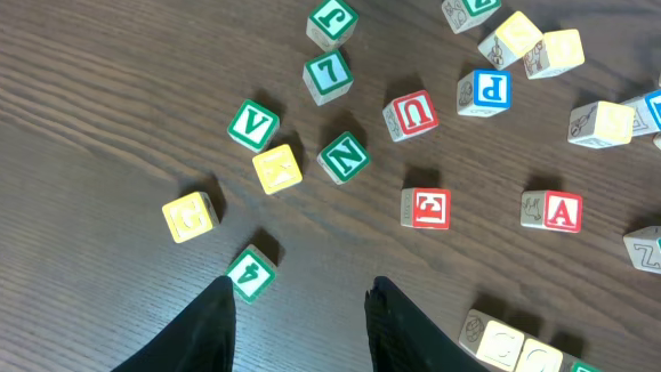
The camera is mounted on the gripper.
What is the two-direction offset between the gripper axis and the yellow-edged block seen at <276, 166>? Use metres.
Left: 0.016 meters / down: 0.051 meters.
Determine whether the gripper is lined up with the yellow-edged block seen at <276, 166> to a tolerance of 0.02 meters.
No.
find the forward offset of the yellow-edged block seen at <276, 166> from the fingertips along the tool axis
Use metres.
0.182 meters.
